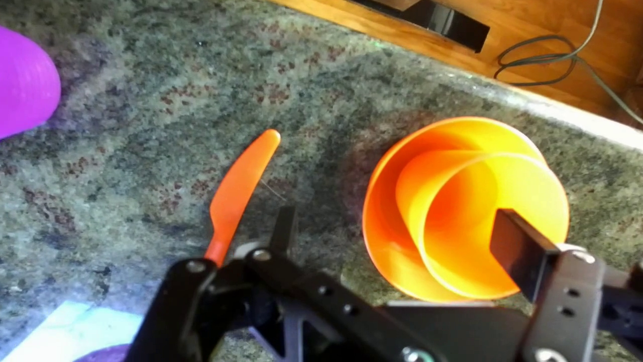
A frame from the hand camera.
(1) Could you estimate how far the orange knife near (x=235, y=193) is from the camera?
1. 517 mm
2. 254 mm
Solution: 2
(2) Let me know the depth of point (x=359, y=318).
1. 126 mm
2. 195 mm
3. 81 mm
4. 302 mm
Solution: 3
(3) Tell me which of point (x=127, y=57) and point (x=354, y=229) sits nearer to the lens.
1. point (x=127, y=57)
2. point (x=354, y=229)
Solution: 1
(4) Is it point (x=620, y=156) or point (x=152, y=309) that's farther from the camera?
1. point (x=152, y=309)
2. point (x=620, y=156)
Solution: 2
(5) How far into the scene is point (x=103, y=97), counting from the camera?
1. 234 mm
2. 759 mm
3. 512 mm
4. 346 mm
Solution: 1
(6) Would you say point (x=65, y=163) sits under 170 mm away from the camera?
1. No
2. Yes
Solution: 1
